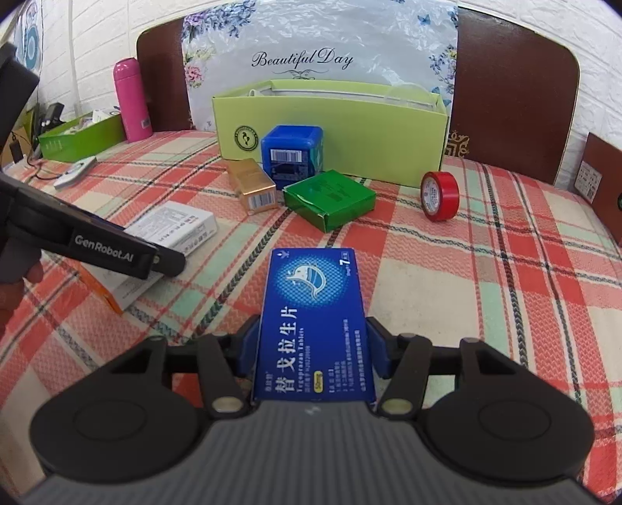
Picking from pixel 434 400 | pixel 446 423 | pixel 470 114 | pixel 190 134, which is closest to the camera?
pixel 446 423

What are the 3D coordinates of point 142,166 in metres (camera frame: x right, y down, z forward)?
(-0.261, -0.132, 0.379)

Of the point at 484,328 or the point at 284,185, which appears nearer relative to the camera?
the point at 484,328

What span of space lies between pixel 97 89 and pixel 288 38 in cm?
63.5

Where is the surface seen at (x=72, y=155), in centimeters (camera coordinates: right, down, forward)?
(-51.8, -20.8, 43.8)

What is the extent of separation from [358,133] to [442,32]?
23.5 centimetres

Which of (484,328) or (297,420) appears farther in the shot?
(484,328)

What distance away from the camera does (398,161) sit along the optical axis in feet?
0.951

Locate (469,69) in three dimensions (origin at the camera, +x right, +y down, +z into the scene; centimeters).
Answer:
(23.0, -26.6, 31.4)

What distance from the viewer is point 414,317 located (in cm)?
17.5

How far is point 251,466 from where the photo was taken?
39mm

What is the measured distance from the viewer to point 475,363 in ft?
0.229

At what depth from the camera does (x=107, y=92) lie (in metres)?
0.567

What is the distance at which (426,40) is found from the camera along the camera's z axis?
311 millimetres

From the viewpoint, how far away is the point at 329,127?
0.292 m

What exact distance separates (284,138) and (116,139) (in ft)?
1.694

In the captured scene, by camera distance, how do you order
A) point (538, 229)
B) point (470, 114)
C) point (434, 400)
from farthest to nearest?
1. point (470, 114)
2. point (538, 229)
3. point (434, 400)

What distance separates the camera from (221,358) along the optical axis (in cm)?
7.8

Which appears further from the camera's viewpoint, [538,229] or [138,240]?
[538,229]

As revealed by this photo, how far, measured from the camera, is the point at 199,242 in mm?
226

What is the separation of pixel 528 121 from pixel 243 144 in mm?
427

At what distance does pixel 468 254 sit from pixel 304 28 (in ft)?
1.325

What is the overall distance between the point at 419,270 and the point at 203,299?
0.158m
